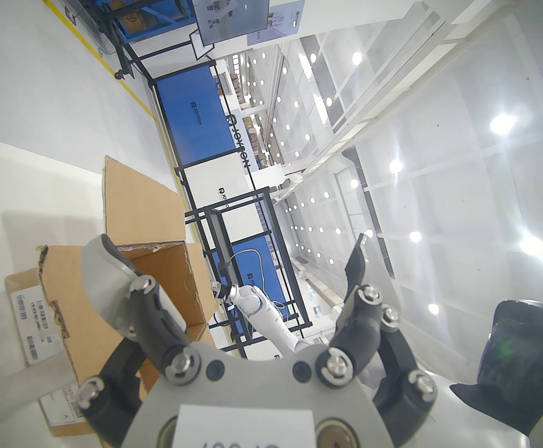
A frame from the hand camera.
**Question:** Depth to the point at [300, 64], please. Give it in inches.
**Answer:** 178.9 in

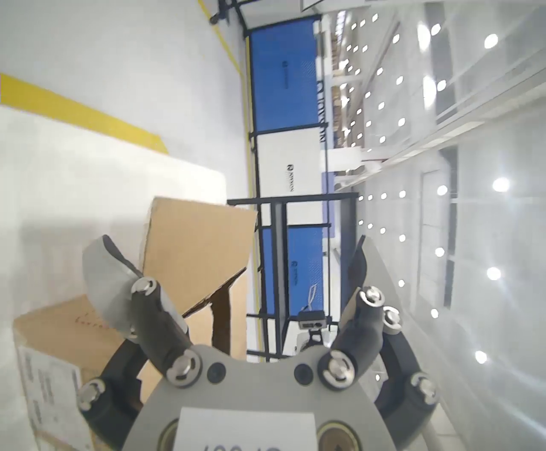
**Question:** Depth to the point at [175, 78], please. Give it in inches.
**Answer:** 55.8 in

